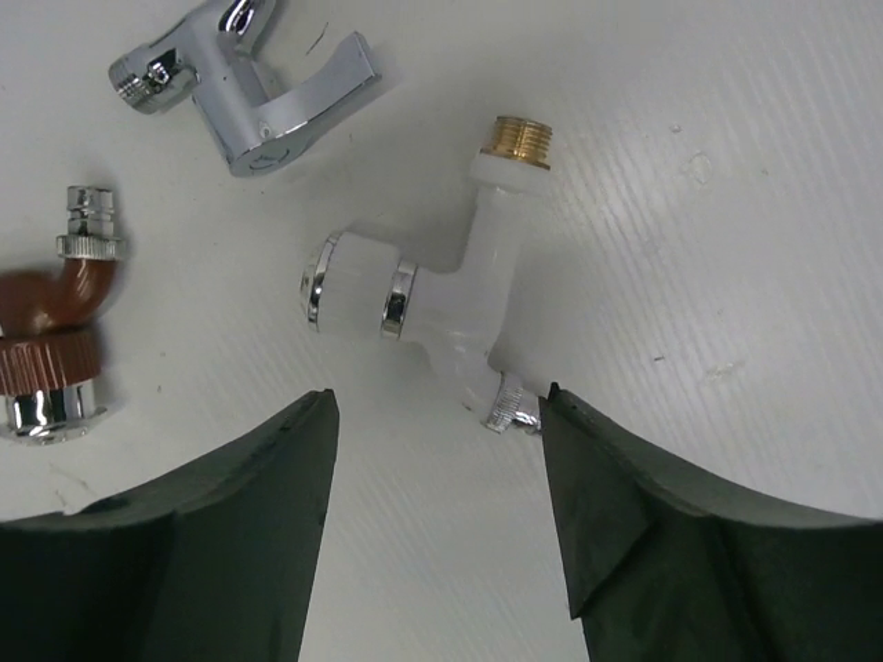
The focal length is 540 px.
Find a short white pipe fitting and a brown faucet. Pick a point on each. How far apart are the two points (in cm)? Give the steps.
Short white pipe fitting: pixel (360, 290), depth ≈ 18.4 cm
Brown faucet: pixel (50, 357), depth ≈ 20.9 cm
Offset across the image ≈ 12.8 cm
Depth offset = 20.9 - 18.4 = 2.5 cm
Total distance = √(offset across the image² + depth offset²) = √(12.8² + 2.5²) = 13.0 cm
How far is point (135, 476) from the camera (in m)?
0.253
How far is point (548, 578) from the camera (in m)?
0.236
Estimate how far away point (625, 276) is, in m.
0.201
